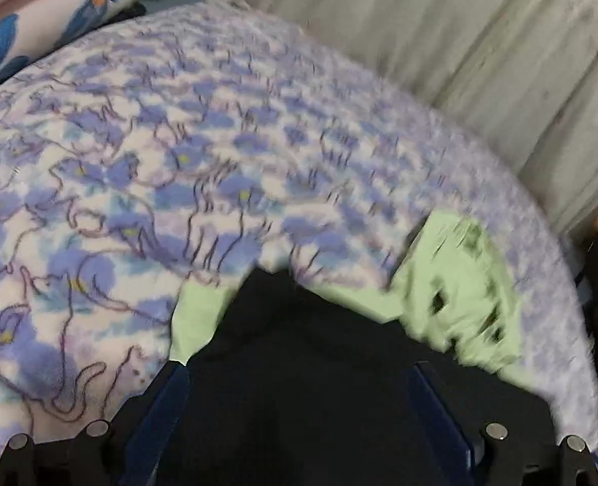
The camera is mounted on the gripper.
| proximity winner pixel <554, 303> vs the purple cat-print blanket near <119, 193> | The purple cat-print blanket near <119, 193> |
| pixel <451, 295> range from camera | 0.371 m |
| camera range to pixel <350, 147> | 0.486 m |
